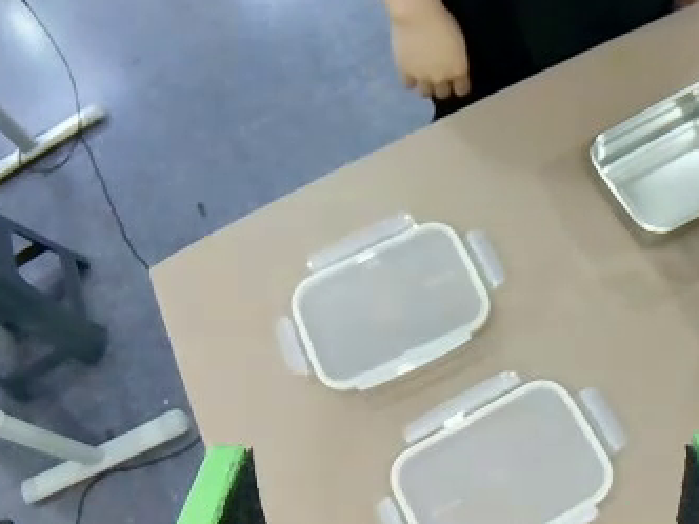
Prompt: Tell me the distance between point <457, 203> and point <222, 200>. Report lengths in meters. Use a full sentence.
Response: The distance from point <457, 203> to point <222, 200> is 1.25m.

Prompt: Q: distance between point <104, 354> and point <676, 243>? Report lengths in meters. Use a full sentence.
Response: The distance separating point <104, 354> and point <676, 243> is roughly 1.53m.

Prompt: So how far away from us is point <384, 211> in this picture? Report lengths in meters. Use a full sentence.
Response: From the viewpoint of this photo, point <384, 211> is 0.81m away.

